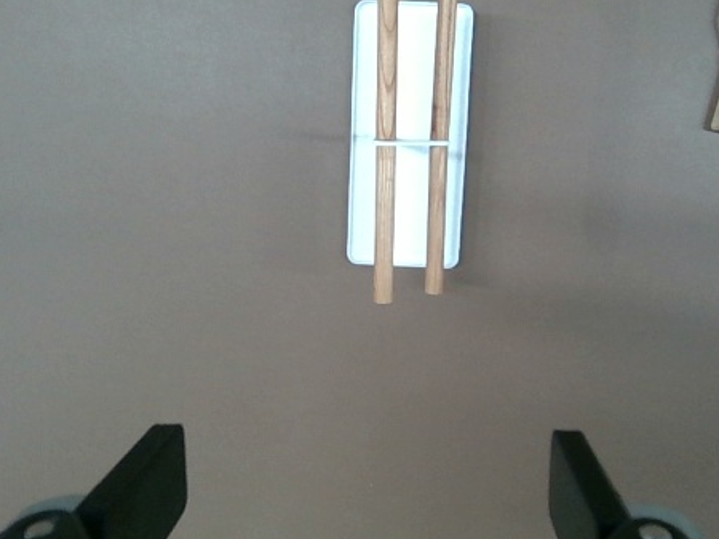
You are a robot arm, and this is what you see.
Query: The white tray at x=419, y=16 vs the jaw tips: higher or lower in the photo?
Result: Higher.
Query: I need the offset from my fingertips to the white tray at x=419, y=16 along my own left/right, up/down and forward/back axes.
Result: 20 millimetres right, 212 millimetres up and 385 millimetres forward.
